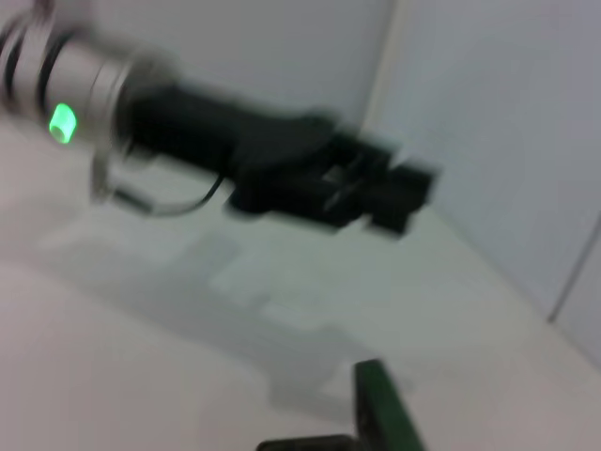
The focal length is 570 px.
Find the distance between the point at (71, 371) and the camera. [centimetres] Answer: 36.5
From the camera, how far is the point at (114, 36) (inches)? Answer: 24.4
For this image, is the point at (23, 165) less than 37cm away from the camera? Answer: No.
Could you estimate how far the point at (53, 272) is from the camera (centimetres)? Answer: 43.8
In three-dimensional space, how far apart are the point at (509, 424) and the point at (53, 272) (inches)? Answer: 13.9
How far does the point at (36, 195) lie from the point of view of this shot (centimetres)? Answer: 52.1
